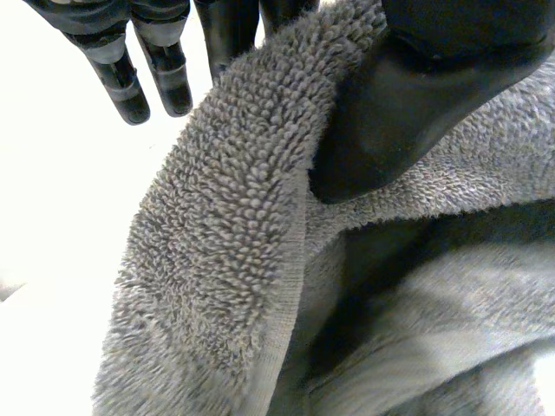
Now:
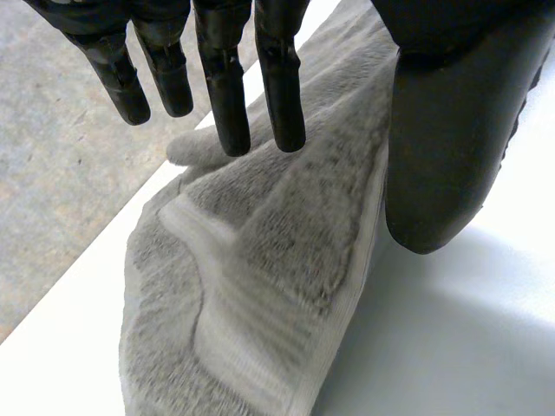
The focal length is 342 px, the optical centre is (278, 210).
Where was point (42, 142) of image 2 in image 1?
[126, 123]
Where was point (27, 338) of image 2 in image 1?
[58, 281]
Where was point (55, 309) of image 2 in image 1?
[87, 266]
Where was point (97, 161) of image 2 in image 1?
[164, 152]
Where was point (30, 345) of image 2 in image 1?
[58, 289]
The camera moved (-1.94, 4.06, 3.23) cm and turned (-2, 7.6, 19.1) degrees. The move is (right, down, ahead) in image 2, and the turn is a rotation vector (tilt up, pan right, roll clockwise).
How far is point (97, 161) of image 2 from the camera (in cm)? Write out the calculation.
Same point in image 1: (164, 152)
Lens distortion: small
Without the rotation = (164, 152) rotated by (2, -7.6, -19.1) degrees = (95, 187)
Disparity in y = 187 − 161 = 26 px
Pixels from centre = 187 − 210 = -23 px
Depth = (focal length × move down − pixels from centre × move ahead) / disparity = (342 × 4.06 − (-23) × 3.23) / 26 = (1388.52 − (-74.29)) / 26 = 1462.81 / 26 = 56.3 cm
